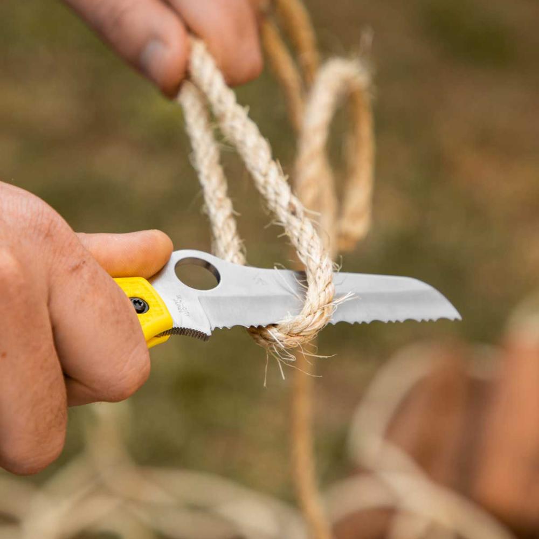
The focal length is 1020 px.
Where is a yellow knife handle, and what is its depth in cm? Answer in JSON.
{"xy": [147, 308], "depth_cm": 32.3}
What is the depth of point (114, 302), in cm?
30.4
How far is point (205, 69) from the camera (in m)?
0.390
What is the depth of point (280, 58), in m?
0.453
